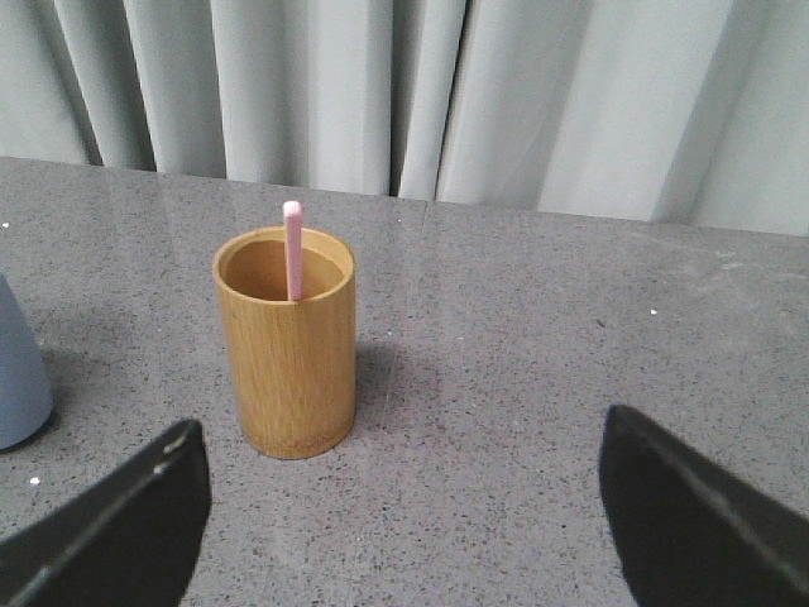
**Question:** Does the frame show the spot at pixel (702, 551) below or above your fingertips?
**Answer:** The spot at pixel (702, 551) appears below the fingertips in the frame.

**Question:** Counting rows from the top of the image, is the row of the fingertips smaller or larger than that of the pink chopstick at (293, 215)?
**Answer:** The row number is larger for the fingertips.

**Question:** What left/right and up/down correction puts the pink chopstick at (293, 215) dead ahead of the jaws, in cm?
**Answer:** Aligning the claw with the pink chopstick at (293, 215) in the gripper's own frame takes 4.8 cm to the left and 1.0 cm up.

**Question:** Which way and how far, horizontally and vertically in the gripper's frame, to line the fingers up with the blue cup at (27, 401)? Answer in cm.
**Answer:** The in-plane displacement from the gripper axis to the blue cup at (27, 401) amounts to 23.3 cm to the left and 12.8 cm down.

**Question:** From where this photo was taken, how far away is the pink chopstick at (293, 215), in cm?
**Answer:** The pink chopstick at (293, 215) appears at a camera distance of 25.3 cm.

